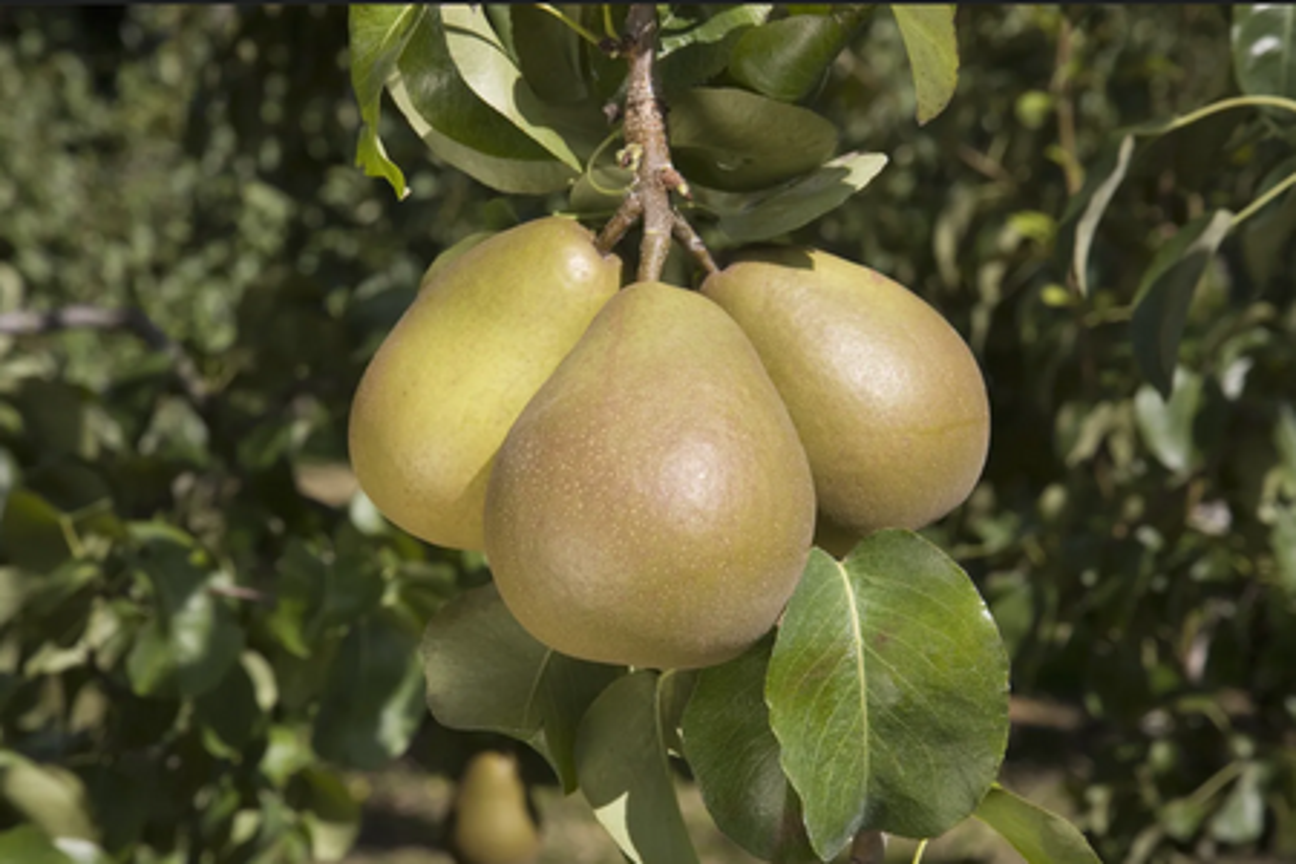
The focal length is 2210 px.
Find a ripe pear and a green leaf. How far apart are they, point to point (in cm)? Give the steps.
Ripe pear: at (652, 491), depth ≈ 49.7 cm
Green leaf: at (508, 678), depth ≈ 58.8 cm
Difference across the image ≈ 6.5 cm
Depth difference = 58.8 - 49.7 = 9.1 cm
Straight-line distance = sqrt(difference across the image^2 + depth difference^2) = sqrt(6.5^2 + 9.1^2) = 11.2 cm
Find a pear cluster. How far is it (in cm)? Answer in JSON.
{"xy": [663, 433], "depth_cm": 50.4}
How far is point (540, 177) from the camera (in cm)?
60.5
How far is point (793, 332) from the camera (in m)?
0.547
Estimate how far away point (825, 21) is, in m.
0.573
